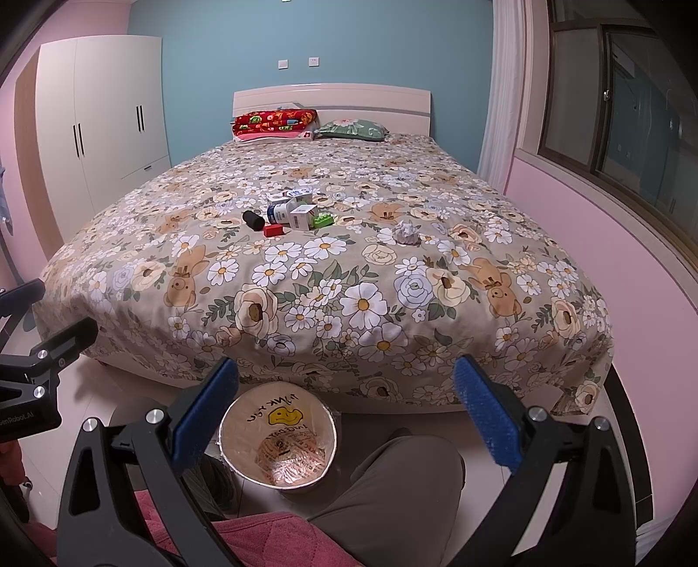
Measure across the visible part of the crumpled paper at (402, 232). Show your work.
Real span: about 5.7 cm
Endpoints: (392, 232), (419, 234)
Span in pixels = sqrt((419 - 392)^2 + (234 - 232)^2) = 27 px
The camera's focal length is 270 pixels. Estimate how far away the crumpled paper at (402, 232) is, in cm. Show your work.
Depth = focal length * real span / span in pixels = 270 * 5.7 / 27 = 57.0 cm
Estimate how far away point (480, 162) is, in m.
2.057
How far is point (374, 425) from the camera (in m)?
0.762
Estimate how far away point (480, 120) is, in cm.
189.7
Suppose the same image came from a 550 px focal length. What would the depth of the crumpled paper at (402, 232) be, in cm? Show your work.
Depth = focal length * real span / span in pixels = 550 * 5.7 / 27 = 116.1 cm
